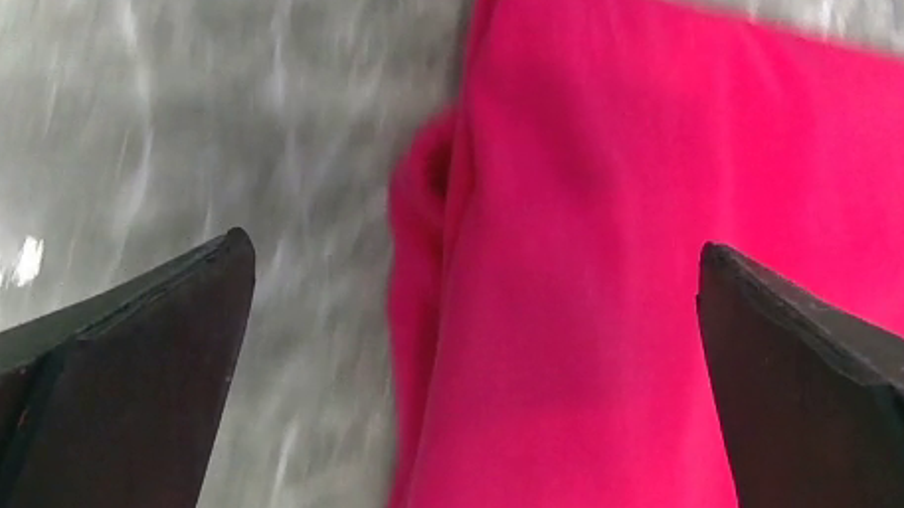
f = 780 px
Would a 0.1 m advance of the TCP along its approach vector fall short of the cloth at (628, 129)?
No.

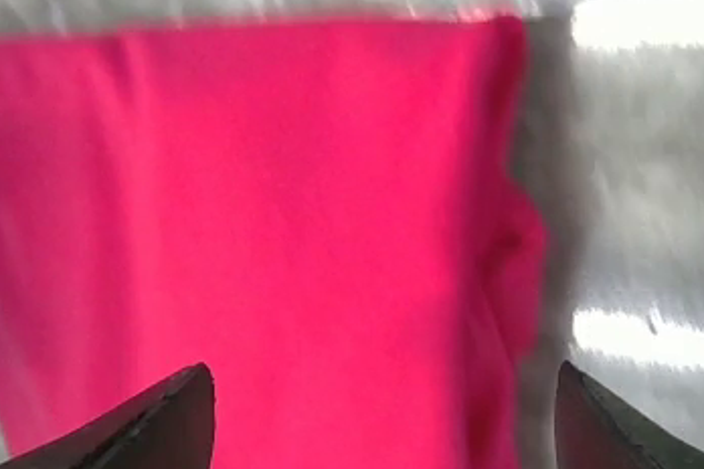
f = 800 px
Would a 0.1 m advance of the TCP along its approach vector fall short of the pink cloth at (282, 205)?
No.

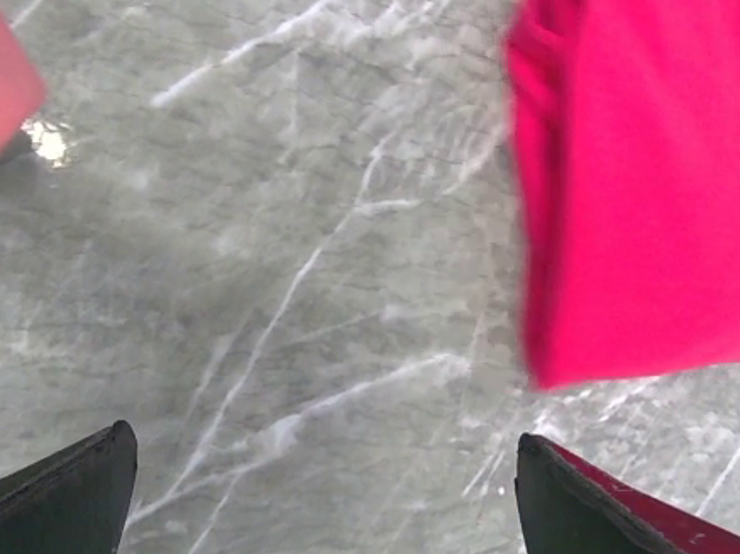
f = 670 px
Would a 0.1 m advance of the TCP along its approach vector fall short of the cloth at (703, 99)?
Yes.

